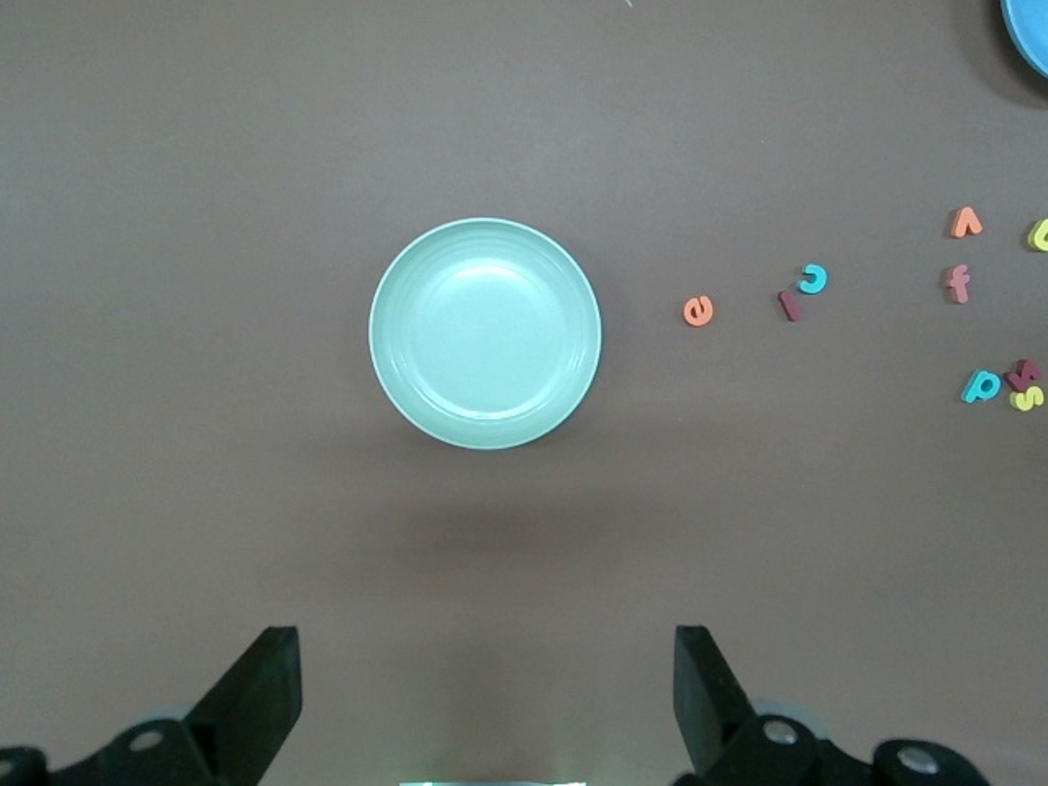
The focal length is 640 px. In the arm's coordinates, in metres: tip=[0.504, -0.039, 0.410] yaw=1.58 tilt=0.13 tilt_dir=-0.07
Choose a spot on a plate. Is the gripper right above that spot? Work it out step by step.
Plate: at (485, 315)
Where the gripper would land: (521, 369)
Gap right in the picture ≈ -0.032 m
Gap up in the picture ≈ 0.048 m
Picture right, in the arm's axes = (cos(yaw), sin(yaw)) = (cos(1.58), sin(1.58)) = (-0.009, 1.000)
Picture up, in the arm's axes = (-sin(yaw), cos(yaw)) = (-1.000, -0.009)
Move = gap right × picture right + gap up × picture up = -0.032 × (-0.009, 1.000) + 0.048 × (-1.000, -0.009) = (-0.048, -0.032) m
Goal = tip + move = (0.504, -0.039) + (-0.048, -0.032) = (0.456, -0.071) m
Length of the move = √((-0.048)² + (-0.032)²) = 0.058 m
Lined up (within 0.02 m)? 0.058 ≥ 0.02, so no
